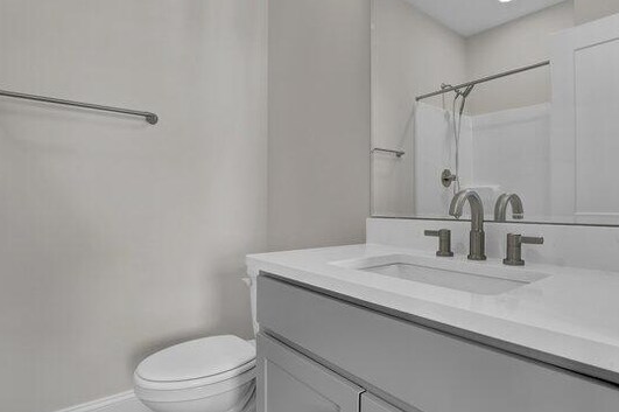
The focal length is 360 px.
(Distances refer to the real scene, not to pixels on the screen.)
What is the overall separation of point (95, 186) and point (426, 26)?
1.41 metres

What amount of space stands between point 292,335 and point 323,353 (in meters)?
0.12

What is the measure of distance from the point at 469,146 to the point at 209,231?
4.01 feet

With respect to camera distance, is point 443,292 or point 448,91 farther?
point 448,91

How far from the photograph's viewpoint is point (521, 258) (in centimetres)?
93

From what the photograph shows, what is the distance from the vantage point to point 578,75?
891 mm

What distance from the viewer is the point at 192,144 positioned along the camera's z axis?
1716 millimetres

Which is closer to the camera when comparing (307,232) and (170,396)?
(170,396)

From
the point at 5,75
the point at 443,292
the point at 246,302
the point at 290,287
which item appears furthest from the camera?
the point at 246,302

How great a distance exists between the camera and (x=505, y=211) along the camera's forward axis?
1.02 m

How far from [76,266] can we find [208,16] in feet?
4.21

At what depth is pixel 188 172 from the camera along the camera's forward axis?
170cm

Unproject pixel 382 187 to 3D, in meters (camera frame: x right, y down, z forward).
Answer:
(0.29, -0.07, 1.39)

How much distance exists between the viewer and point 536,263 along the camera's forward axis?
0.94 metres

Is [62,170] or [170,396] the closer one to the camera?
[170,396]

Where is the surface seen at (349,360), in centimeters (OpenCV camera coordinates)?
(8, 30, 70)

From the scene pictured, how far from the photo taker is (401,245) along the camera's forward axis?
4.20 ft

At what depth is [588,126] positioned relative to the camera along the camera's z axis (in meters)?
0.87

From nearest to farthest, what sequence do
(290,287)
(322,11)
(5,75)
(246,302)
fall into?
(290,287) → (5,75) → (322,11) → (246,302)

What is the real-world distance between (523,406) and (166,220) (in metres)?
1.51

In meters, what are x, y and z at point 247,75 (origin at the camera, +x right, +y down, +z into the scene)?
(-0.33, -0.69, 1.89)

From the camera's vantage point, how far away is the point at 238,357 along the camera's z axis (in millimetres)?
1286

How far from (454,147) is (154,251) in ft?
4.28
